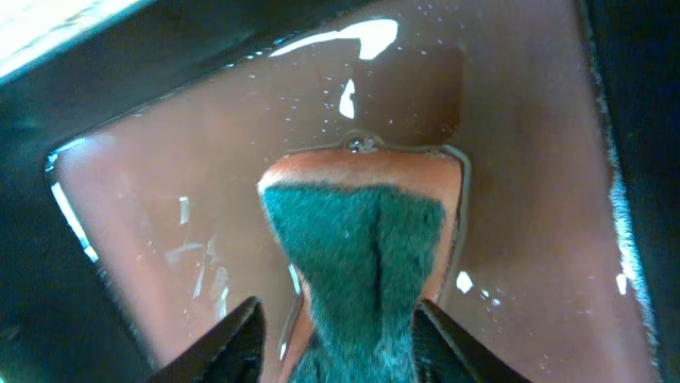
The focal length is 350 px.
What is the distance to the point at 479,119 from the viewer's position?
9.4cm

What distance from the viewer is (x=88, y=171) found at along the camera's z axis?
12.2 centimetres

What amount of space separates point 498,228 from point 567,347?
4.7 centimetres

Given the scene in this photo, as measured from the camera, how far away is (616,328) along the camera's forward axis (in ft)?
0.341

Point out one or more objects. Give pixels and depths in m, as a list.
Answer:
- green-faced sponge (356, 245): 0.084 m

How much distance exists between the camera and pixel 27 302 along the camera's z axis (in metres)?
0.110

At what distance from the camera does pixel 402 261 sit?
0.276 feet

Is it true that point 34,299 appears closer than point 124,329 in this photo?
Yes

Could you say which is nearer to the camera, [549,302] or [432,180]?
[432,180]

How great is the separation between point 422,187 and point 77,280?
128 millimetres

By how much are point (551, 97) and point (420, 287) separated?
60 millimetres

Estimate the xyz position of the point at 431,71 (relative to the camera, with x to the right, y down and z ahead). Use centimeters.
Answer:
(2.6, -3.2, 9.3)

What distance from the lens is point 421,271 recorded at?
85 millimetres

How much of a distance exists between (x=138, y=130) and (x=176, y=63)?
0.114 ft

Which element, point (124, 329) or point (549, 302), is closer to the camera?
point (549, 302)

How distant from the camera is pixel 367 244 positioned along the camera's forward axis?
0.084m

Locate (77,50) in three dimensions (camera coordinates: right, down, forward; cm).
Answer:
(-5.3, -2.8, 6.9)

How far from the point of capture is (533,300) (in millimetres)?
106
